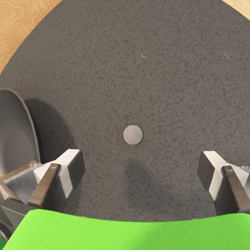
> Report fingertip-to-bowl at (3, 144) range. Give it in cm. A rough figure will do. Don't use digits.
twenty-three centimetres
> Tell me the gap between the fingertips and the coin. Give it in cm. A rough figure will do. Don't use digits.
five centimetres
